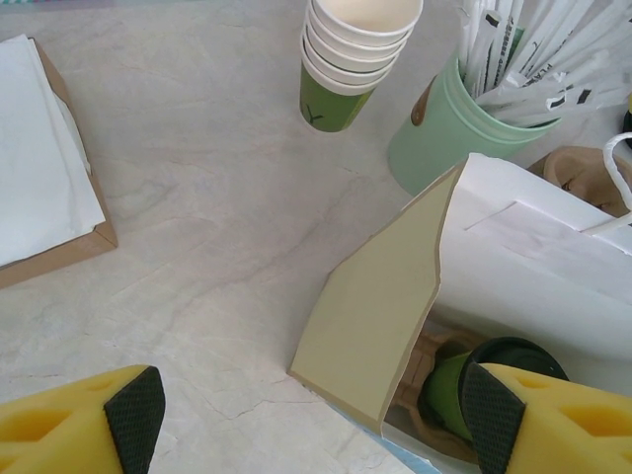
range to pixel (191, 118): 16.9 in
pixel (448, 174) or pixel (558, 270) farther away: pixel (558, 270)
front-most of pixel (136, 424), pixel (181, 157): pixel (136, 424)
measured depth of pixel (220, 21): 18.5 in
